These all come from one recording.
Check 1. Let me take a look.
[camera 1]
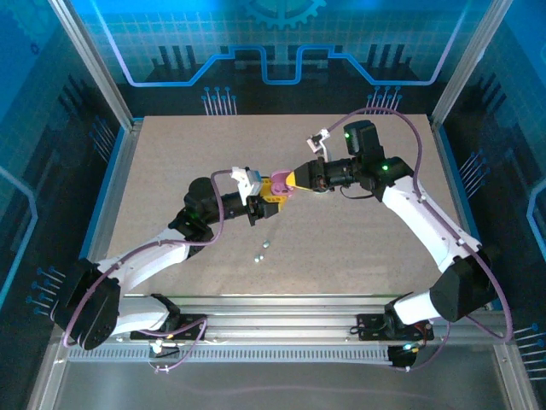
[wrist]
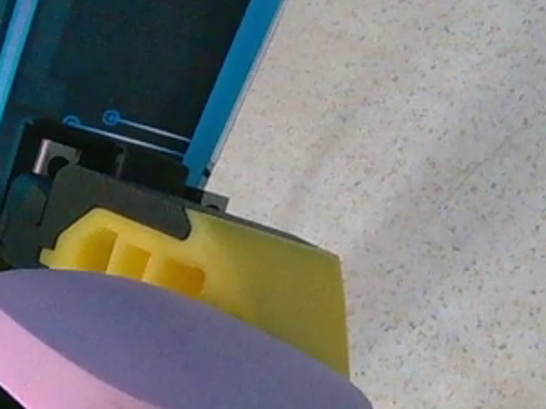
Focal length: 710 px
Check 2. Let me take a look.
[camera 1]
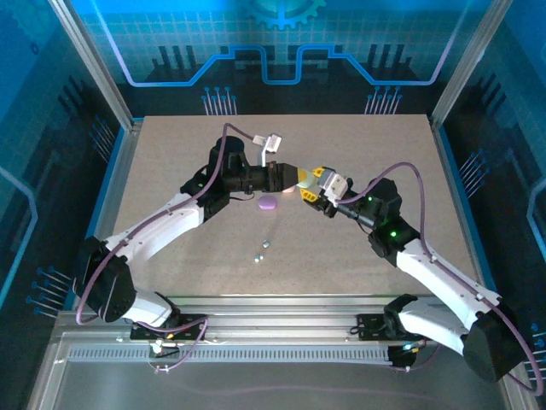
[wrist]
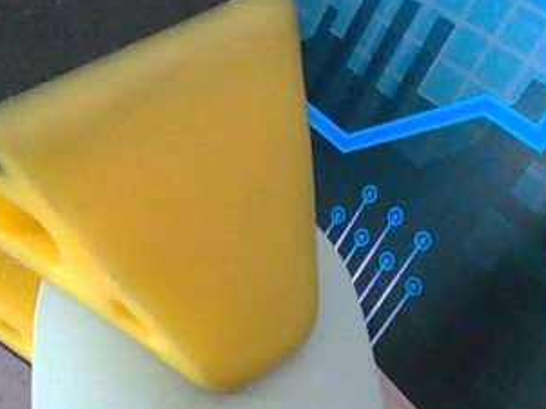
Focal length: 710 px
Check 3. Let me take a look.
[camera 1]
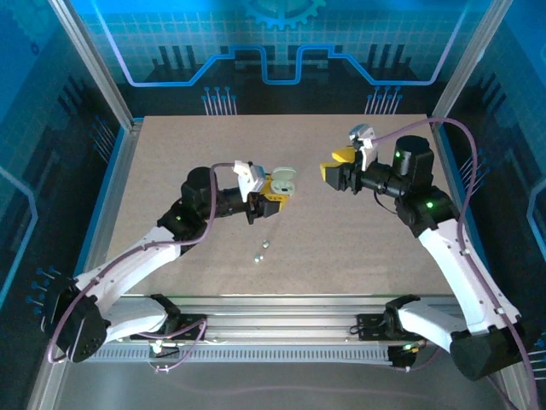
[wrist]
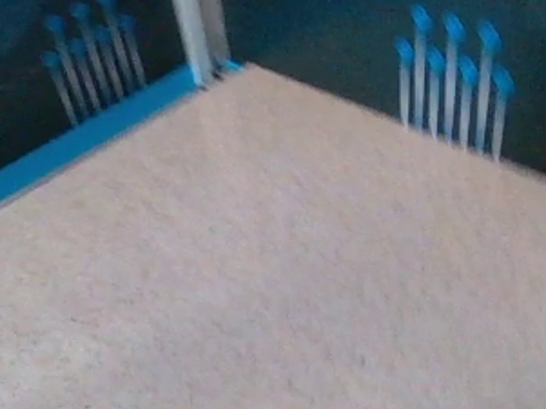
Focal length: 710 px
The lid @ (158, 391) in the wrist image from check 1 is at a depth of 7.4 cm.
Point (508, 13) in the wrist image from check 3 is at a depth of 63.1 cm.
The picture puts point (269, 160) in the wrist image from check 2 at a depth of 6.9 cm.
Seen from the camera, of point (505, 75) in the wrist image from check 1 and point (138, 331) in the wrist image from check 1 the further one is point (505, 75) in the wrist image from check 1.
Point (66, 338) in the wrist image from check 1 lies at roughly 8.2 cm from the camera.
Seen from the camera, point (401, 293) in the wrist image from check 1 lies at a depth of 47.8 cm.
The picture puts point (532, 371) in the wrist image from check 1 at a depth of 39.0 cm.
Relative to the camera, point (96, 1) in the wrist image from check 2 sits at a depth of 6.3 cm.
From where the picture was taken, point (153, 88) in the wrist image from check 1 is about 75.4 cm away.
